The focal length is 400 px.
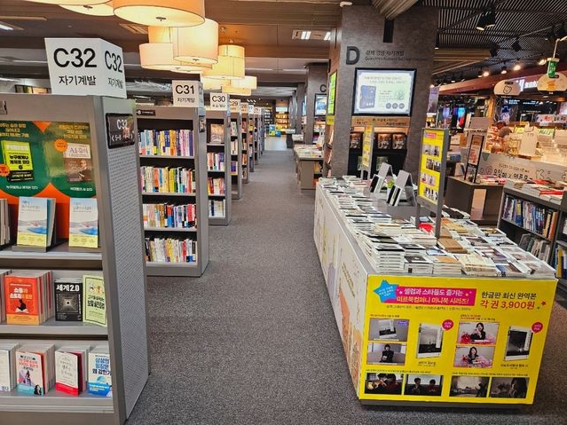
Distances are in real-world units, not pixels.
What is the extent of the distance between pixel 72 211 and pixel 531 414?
121 inches

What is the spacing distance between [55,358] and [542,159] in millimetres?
8731

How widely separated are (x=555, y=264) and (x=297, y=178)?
818 centimetres

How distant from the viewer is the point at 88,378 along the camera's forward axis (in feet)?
7.69

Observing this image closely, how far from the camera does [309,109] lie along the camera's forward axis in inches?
545

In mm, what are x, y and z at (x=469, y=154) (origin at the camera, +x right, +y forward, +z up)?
(3450, 7379, 1068)

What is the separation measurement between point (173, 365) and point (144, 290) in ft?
2.35

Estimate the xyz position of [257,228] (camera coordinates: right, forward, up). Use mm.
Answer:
(-446, 6890, -276)

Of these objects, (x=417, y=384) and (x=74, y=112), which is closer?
(x=74, y=112)

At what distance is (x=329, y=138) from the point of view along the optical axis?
7134 mm

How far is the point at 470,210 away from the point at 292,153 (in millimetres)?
14675

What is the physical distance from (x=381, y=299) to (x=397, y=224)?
3.39ft

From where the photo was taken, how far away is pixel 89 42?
2.00 meters

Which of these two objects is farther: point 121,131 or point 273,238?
point 273,238

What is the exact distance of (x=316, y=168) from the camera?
10.3m

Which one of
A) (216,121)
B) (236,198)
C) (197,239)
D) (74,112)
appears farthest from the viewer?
(236,198)

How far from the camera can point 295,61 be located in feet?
43.7

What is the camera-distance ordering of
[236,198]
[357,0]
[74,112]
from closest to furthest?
1. [74,112]
2. [357,0]
3. [236,198]

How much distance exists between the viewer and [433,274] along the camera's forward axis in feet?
8.14

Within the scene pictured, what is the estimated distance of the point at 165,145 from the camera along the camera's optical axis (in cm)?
471

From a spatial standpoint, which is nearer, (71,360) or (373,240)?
(71,360)

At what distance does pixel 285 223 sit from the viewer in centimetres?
725

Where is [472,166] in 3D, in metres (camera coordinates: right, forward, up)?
(3.45, 7.27, 0.84)
